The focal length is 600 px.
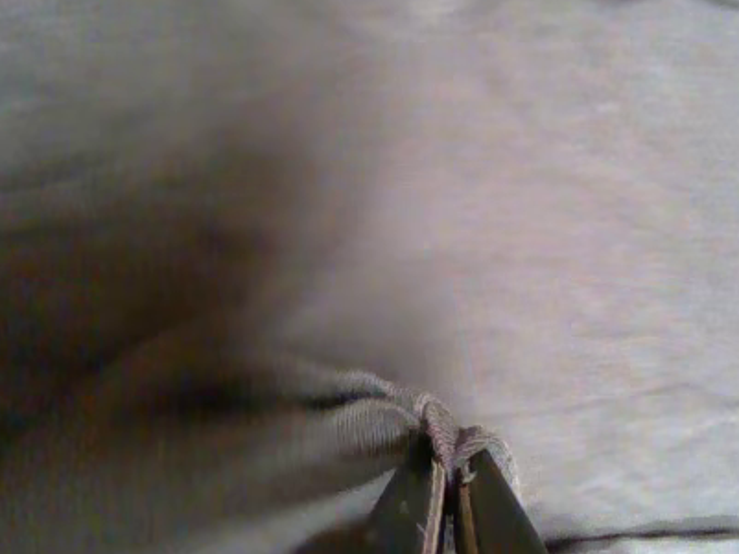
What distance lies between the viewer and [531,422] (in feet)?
0.490

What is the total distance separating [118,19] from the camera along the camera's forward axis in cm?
12.2

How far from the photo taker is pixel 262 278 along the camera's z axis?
133mm

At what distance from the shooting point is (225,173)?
12.8 centimetres

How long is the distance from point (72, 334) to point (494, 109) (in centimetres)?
10.2

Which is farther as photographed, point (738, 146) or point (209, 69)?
point (738, 146)

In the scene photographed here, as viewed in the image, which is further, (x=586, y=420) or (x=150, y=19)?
(x=586, y=420)

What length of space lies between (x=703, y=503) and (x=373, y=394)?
0.106m

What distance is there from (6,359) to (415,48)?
105mm

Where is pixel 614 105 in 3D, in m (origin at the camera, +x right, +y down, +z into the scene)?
(0.061, -0.043, 0.140)

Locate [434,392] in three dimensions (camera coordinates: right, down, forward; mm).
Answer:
(16, 28, 143)

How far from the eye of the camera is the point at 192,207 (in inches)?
5.06

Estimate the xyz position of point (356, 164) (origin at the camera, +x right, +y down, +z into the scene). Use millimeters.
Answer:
(-2, -25, 133)

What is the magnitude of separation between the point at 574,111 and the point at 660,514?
0.115 m

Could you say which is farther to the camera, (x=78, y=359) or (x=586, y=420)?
(x=586, y=420)

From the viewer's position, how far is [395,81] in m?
0.131

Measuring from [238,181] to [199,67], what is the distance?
0.024 metres

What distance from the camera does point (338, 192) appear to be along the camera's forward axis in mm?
133

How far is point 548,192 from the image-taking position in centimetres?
14.1

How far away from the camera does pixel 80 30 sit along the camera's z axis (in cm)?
12.1

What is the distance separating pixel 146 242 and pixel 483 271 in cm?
7.3
